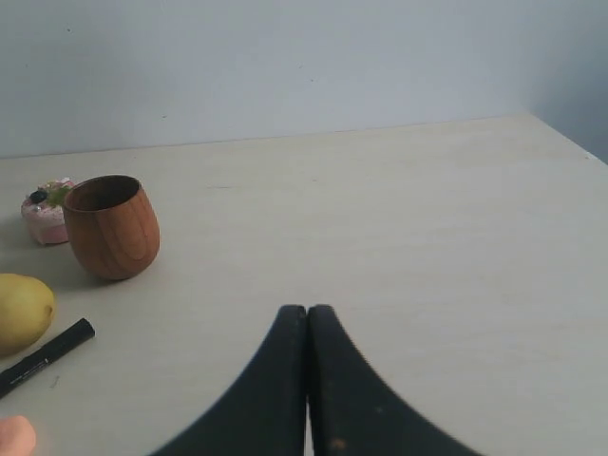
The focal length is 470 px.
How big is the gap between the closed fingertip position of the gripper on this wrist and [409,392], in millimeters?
225

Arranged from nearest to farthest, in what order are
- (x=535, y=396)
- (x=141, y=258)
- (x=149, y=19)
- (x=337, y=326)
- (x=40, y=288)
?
1. (x=337, y=326)
2. (x=535, y=396)
3. (x=40, y=288)
4. (x=141, y=258)
5. (x=149, y=19)

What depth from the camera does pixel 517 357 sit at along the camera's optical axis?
336mm

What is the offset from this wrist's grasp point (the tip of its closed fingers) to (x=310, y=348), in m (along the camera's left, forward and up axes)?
(0.000, -0.024, 0.005)

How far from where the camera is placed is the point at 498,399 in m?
0.308

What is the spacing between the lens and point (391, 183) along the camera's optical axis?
1.819ft

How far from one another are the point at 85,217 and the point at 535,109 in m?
0.642

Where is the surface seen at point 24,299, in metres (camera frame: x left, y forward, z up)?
(0.200, 0.339, -0.065)

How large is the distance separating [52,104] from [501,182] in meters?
0.584

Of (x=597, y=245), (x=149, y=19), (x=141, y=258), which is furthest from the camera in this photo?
(x=149, y=19)

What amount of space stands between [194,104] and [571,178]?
488 mm

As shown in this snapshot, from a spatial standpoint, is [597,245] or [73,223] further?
[597,245]

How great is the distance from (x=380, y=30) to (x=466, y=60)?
13.4cm

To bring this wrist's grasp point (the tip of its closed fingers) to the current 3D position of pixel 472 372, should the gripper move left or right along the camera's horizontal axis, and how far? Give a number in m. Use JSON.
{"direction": "right", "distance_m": 0.116}

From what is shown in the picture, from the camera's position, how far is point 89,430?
11.83 inches

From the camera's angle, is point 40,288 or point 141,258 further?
point 141,258

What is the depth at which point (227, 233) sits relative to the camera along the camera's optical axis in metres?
0.483

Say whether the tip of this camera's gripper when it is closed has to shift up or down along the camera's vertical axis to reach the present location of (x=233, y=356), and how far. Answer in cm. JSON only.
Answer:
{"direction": "down", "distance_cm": 7.4}

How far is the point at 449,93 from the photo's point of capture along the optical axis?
68.3cm

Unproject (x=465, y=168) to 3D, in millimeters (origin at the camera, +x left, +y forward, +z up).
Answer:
(-201, 580, 51)

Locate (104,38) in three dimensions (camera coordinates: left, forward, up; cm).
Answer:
(25.0, 59.6, 21.6)

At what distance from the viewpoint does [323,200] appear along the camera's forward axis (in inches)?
20.84

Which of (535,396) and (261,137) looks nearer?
(535,396)

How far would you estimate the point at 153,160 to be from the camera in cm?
64.1

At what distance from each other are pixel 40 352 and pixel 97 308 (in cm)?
6.2

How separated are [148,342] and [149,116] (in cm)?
38.9

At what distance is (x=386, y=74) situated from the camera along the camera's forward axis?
657 mm
